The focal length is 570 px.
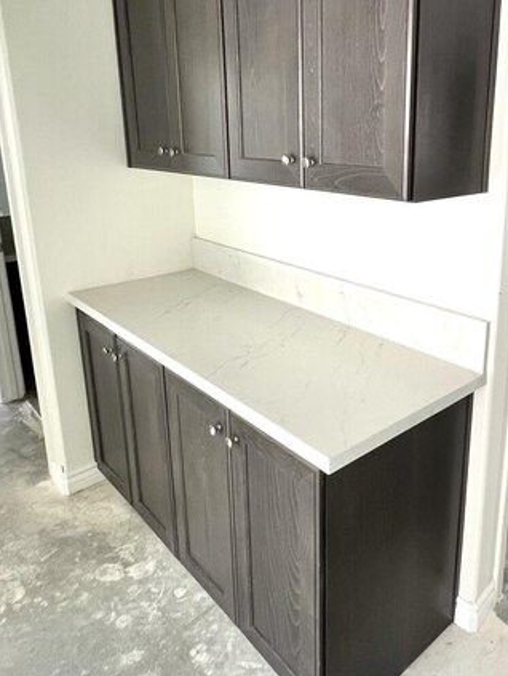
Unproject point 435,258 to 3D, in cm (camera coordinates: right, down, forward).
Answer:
(52, -23, 156)

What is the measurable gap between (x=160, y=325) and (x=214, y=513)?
2.12 feet

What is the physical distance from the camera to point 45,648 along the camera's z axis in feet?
6.52

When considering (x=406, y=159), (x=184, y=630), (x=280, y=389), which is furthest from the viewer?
(x=184, y=630)

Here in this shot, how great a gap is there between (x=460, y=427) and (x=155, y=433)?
1025 millimetres

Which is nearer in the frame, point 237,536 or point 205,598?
point 237,536

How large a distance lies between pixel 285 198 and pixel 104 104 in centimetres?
85

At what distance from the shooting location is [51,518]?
100 inches

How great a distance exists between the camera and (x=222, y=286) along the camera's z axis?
2454 millimetres

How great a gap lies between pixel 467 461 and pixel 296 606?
61cm

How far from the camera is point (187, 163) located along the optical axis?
2.00 metres

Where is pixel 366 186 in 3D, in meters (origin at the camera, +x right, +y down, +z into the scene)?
(0.27, -0.36, 1.29)

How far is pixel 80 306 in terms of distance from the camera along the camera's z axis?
234 cm

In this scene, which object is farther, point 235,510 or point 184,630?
point 184,630

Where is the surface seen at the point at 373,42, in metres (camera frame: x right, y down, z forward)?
(0.26, -0.65, 1.17)

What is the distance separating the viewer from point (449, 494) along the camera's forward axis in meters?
1.66

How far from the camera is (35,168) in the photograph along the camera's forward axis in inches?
87.4

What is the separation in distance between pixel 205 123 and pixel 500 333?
1131mm

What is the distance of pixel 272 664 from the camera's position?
174cm

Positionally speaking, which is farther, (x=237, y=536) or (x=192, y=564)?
(x=192, y=564)

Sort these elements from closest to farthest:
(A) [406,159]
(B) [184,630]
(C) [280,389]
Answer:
(A) [406,159]
(C) [280,389]
(B) [184,630]

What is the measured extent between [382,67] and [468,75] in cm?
22

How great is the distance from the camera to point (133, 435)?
88.2 inches
